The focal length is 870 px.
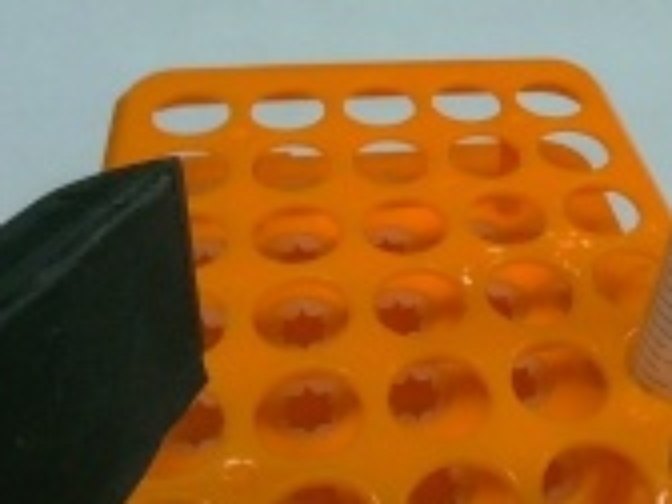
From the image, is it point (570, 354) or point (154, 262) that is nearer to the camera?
point (154, 262)

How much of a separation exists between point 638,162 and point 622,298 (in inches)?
1.86

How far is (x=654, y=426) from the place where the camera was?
0.491 feet

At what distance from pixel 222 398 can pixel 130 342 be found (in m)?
0.079

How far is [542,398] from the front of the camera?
16.2 cm

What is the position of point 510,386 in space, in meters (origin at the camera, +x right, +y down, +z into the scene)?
(0.032, 0.024, 0.157)

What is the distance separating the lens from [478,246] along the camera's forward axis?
18.4 centimetres

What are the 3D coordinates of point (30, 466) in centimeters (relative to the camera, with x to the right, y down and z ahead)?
(-2.1, 1.5, 7.2)

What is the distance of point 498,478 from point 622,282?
2.16 inches

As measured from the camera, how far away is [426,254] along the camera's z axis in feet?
0.600

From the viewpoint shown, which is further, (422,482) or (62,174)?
(62,174)

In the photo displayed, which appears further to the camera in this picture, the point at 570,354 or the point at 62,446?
the point at 570,354

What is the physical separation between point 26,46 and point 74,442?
278 mm

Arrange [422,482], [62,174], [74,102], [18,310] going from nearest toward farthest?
[18,310] < [422,482] < [62,174] < [74,102]

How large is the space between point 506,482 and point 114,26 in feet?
0.829

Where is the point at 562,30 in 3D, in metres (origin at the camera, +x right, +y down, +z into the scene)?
(0.092, -0.091, 0.341)

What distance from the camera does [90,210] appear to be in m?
0.081

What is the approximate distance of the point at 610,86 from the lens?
31.2cm

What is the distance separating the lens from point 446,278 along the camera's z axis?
0.178 meters

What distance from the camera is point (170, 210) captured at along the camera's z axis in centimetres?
8.6

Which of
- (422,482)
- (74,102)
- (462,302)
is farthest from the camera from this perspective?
(74,102)

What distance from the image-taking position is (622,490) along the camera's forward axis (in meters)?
0.145

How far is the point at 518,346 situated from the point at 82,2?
0.253m
